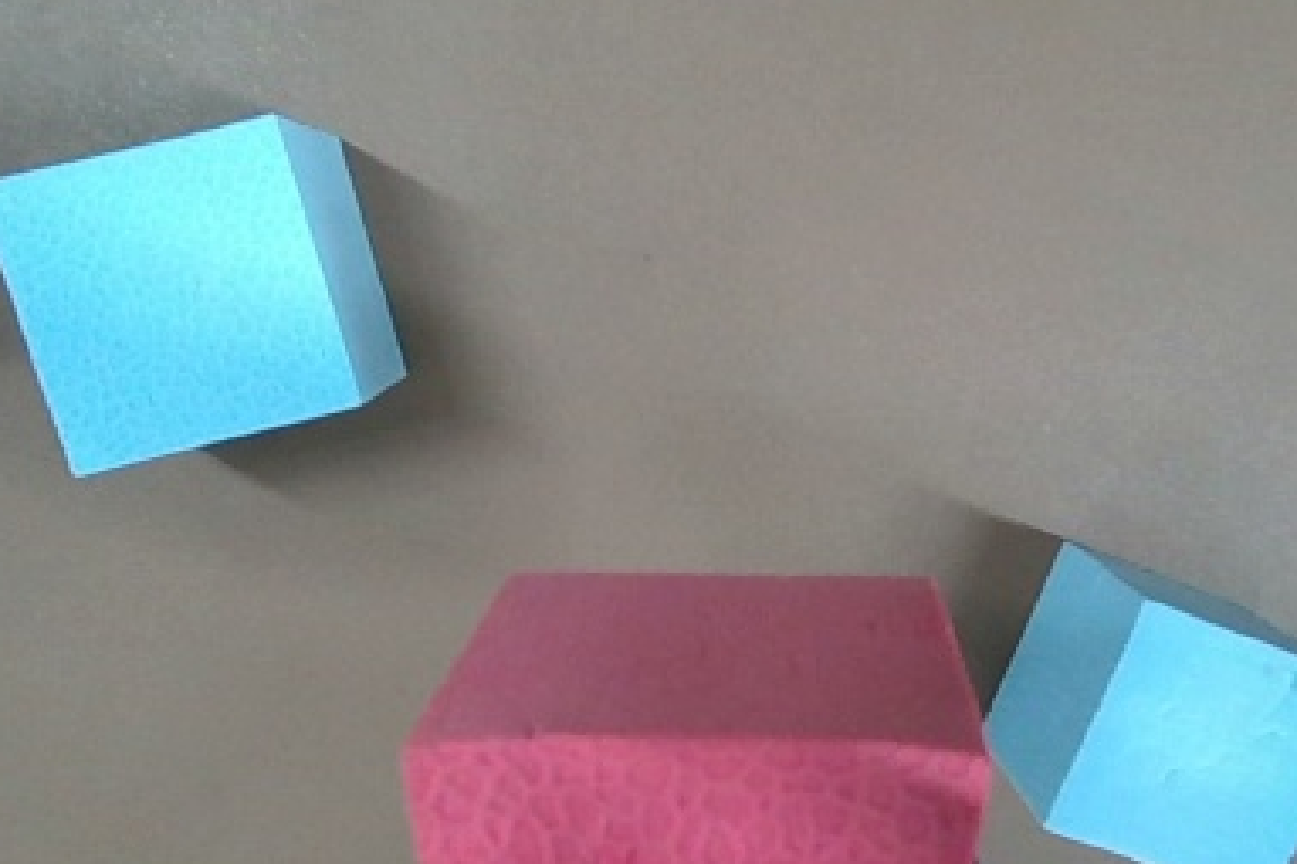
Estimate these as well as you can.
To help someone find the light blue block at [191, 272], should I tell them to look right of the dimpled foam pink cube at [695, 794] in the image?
No
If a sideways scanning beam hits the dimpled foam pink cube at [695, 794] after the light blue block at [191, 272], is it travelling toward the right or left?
Right
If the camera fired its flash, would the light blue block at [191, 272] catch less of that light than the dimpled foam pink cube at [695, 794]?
Yes
